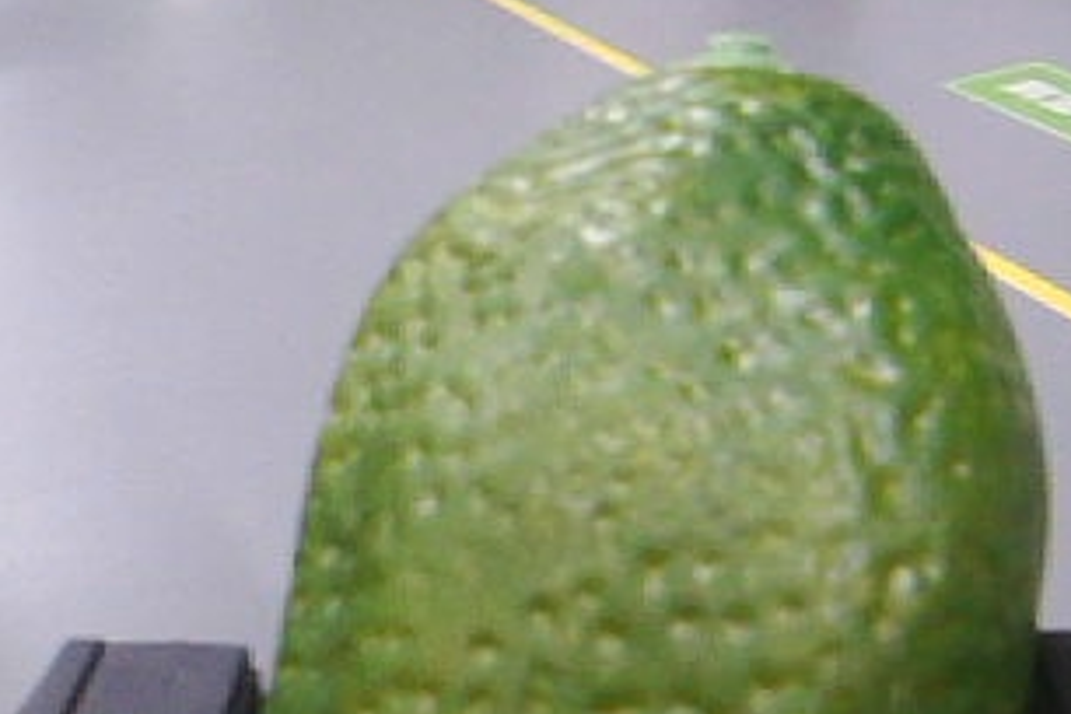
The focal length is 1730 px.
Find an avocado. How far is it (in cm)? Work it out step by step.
Pixel: (656, 568)
Opposite edges: (291, 586), (1030, 678)
Size in the image = sqrt((1030 - 291)^2 + (678 - 586)^2) = 745 px
Actual size ≈ 4.6 cm
Distance = focal length * actual size / size in the image = 1730 * 4.6 / 745 = 10.7 cm
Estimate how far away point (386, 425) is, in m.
0.111
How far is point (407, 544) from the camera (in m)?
0.105
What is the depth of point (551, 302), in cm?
10.9
